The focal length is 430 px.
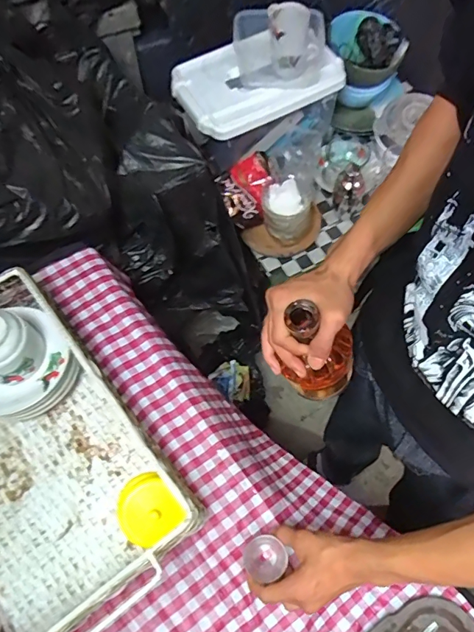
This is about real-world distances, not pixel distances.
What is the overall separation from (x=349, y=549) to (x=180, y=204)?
61.2cm

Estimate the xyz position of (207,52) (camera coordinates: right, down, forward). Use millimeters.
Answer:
(-61, -604, 1111)

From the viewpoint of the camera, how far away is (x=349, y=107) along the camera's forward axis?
122.1 cm

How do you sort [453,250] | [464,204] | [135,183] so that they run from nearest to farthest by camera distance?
[464,204]
[453,250]
[135,183]

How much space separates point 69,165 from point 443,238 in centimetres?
57.3

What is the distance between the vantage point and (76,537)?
0.506 meters

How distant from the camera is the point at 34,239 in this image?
665 millimetres

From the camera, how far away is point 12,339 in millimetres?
516

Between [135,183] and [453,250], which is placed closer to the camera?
[453,250]

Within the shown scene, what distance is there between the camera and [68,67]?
885mm

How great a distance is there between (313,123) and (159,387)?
0.874m

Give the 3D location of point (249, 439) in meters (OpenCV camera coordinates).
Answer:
(0.020, 0.184, 0.614)

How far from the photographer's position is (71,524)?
513 millimetres

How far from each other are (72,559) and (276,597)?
0.825 ft

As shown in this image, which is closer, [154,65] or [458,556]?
[458,556]

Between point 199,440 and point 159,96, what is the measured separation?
885 millimetres

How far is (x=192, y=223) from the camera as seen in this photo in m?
0.826

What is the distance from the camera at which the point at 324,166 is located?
3.874 ft

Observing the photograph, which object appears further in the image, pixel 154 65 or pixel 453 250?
pixel 154 65

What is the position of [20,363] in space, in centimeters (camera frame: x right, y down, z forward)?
(-25.6, 6.1, 53.1)

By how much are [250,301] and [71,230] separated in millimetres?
620

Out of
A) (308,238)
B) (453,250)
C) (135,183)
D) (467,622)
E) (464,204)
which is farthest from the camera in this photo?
(308,238)

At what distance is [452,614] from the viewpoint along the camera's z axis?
0.457 metres
